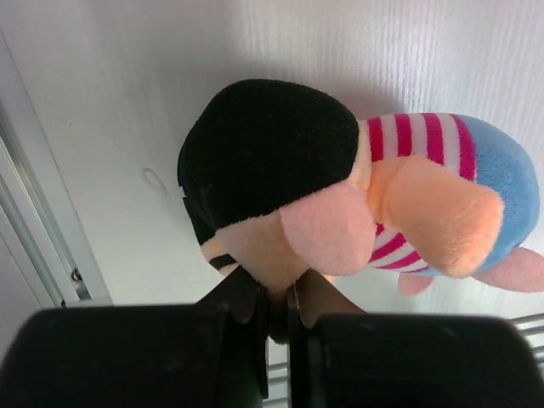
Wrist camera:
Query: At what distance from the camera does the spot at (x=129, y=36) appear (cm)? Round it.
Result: Roughly 15 cm from the viewpoint.
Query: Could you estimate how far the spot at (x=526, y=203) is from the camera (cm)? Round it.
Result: 13 cm or so.
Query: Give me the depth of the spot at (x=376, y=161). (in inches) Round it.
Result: It's 5 in away.
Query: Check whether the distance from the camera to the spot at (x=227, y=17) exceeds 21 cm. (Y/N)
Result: N.
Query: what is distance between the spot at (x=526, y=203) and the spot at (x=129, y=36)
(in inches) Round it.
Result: My estimate is 7 in.
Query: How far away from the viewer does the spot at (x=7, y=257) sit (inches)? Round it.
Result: The spot at (x=7, y=257) sits about 8 in away.
